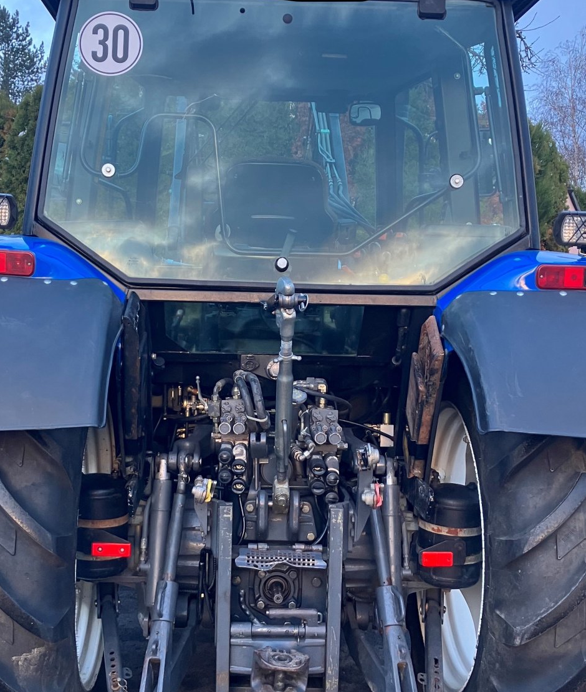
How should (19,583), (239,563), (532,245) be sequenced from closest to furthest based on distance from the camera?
(19,583) → (239,563) → (532,245)

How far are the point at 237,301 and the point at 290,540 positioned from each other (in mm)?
855

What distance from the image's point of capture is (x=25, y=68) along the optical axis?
2254 inches

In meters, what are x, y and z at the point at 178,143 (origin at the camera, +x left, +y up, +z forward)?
(0.42, 0.75, 3.27)

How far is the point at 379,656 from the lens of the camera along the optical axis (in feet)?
9.10

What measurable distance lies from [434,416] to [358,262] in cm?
68

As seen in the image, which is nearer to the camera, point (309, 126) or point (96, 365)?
point (96, 365)

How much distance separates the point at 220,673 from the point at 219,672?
13mm

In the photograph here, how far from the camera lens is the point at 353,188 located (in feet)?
11.0

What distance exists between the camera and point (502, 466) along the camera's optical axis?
251cm

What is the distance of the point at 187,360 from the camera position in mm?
3389

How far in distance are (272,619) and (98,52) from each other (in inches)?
84.1

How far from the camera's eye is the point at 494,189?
11.1 ft

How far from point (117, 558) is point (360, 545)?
0.82 meters

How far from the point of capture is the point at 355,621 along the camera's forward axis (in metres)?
3.07

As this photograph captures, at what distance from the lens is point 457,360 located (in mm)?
2850

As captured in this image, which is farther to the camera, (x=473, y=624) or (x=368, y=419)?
(x=368, y=419)

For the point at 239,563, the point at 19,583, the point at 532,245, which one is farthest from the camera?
the point at 532,245

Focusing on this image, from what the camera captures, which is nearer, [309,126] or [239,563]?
[239,563]

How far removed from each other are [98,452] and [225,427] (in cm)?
50

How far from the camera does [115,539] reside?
281cm

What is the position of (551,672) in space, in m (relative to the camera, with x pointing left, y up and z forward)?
(-0.71, -0.89, 2.40)

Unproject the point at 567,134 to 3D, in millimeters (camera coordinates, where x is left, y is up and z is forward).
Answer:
(-11490, 8841, 37792)
